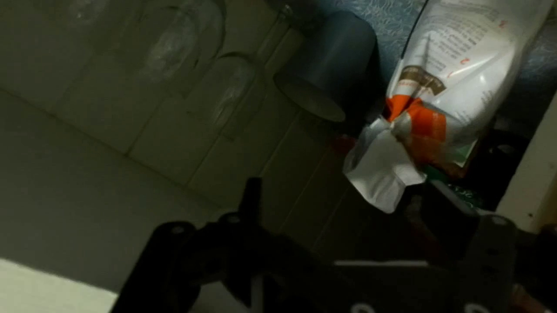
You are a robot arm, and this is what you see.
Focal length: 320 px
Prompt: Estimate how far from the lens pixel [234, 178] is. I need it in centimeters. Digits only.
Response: 45.6

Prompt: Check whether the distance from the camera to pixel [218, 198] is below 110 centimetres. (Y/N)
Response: Y

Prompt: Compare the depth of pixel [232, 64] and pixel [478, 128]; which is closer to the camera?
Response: pixel [478, 128]

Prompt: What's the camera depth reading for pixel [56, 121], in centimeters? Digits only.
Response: 34.7

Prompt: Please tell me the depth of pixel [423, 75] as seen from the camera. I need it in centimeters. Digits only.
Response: 22.1

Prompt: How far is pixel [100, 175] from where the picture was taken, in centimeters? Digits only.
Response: 32.9

